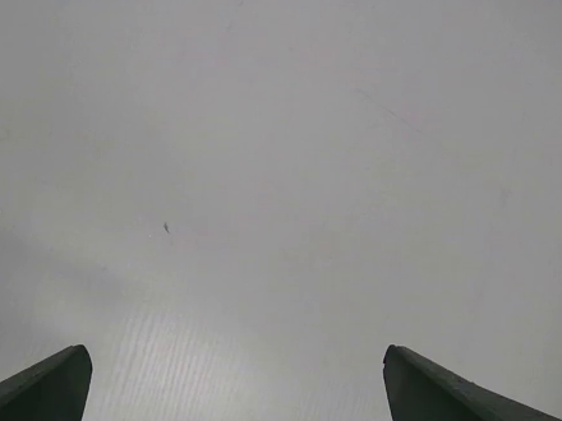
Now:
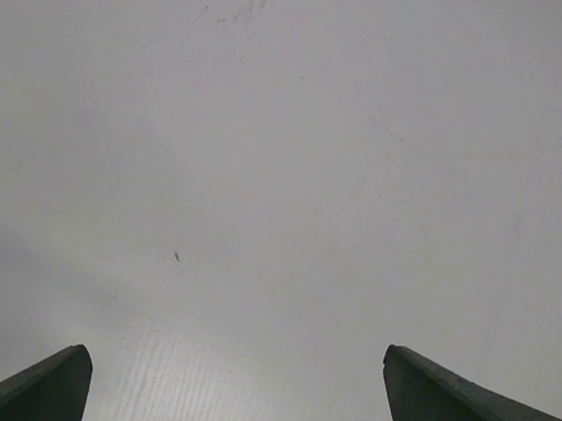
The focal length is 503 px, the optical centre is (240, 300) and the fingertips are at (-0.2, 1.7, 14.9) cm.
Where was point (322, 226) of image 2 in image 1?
[310, 204]
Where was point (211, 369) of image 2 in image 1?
[201, 340]
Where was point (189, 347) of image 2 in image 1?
[179, 319]
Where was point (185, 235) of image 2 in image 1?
[173, 211]
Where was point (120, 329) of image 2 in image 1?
[110, 302]
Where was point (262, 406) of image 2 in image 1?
[251, 376]
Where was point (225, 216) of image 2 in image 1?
[212, 192]
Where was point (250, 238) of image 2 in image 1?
[238, 215]
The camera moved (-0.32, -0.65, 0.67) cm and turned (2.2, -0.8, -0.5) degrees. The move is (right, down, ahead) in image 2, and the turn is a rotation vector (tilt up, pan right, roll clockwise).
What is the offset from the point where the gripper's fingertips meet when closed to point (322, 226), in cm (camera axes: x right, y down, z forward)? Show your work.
In image 1: (310, 204)
Lens distortion: small
Without the rotation = (310, 204) rotated by (-2.2, 0.8, 0.5) degrees = (317, 224)
Disparity in x = 317 - 322 = -5 px, too small to triangulate
Depth by eye ≈ 38.6 cm
Right of the camera = (x - centre x) × depth / focal length = (322 - 240) × 38.6 / 503 = 6.3 cm
Down from the camera = (y - centre y) × depth / focal length = (226 - 300) × 38.6 / 503 = -5.7 cm
Offset = (right, down, depth) - fingertips = (6.3, -5.7, 38.6) - (-0.2, 1.7, 14.9) = (6.5, -7.4, 23.7) cm
Is that point where the fingertips would close? no
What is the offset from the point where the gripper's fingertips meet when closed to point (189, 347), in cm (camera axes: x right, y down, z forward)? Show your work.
In image 1: (179, 319)
Lens distortion: small
Without the rotation = (179, 319) rotated by (-2.2, 0.8, 0.5) degrees = (186, 338)
Disparity in y = 338 - 347 = -9 px, too small to triangulate
Depth by eye ≈ 33.9 cm
Right of the camera = (x - centre x) × depth / focal length = (189 - 240) × 33.9 / 503 = -3.4 cm
Down from the camera = (y - centre y) × depth / focal length = (347 - 300) × 33.9 / 503 = 3.2 cm
Offset = (right, down, depth) - fingertips = (-3.4, 3.2, 33.9) - (-0.2, 1.7, 14.9) = (-3.2, 1.5, 19.0) cm
Is that point where the fingertips would close? no
